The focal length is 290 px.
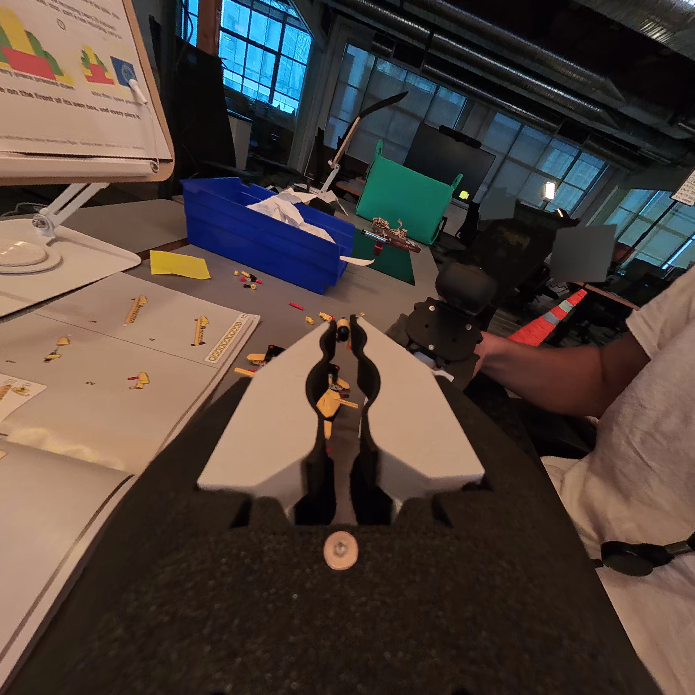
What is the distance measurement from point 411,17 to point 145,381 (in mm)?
6481

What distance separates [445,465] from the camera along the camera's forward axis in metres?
0.068

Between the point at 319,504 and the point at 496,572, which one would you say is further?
the point at 319,504

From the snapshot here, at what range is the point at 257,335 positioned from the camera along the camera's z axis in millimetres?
386

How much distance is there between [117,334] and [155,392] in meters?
0.096

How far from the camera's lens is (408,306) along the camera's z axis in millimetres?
669

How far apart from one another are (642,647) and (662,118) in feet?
20.009

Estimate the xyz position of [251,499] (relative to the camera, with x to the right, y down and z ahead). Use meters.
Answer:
(-0.020, 0.032, 0.062)

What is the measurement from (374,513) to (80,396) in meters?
0.254

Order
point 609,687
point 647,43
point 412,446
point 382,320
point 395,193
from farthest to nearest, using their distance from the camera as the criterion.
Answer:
point 647,43 > point 395,193 > point 382,320 > point 412,446 > point 609,687

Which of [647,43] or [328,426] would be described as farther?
[647,43]

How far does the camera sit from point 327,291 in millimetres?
573

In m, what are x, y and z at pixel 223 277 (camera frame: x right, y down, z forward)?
(-0.204, -0.114, 0.477)

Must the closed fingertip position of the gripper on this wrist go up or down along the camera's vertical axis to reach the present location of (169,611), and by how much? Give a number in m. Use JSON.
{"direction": "down", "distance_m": 0.053}

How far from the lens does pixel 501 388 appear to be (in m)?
0.458

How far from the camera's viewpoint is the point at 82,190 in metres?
0.359

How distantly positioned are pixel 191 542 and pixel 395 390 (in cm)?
6.1

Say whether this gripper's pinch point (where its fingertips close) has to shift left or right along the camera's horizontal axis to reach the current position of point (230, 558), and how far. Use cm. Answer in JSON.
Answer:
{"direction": "left", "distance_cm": 2.0}

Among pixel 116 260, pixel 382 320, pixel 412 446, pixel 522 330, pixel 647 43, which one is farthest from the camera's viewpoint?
pixel 647 43

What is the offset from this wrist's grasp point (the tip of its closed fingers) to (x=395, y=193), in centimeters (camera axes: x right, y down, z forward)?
(21.5, -68.3, 116.7)

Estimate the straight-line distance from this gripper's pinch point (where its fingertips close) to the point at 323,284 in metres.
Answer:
0.400

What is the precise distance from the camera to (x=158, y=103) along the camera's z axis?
37.7 centimetres

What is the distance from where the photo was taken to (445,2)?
3.660m

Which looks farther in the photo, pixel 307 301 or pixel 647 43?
pixel 647 43

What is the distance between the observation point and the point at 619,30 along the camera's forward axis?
323.4 cm

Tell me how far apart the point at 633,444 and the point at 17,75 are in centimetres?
69.1

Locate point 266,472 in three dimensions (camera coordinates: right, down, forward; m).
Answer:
(-0.018, 0.028, 0.066)
